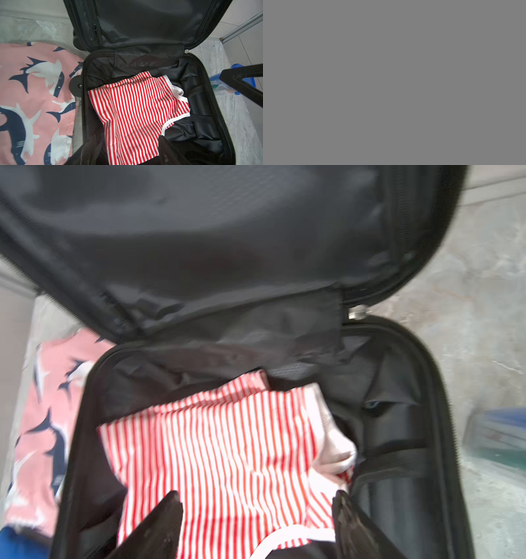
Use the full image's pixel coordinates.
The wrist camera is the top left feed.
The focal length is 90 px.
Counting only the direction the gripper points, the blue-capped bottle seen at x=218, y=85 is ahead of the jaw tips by 21.3 centimeters.
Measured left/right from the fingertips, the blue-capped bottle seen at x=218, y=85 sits 30.6 centimeters right.
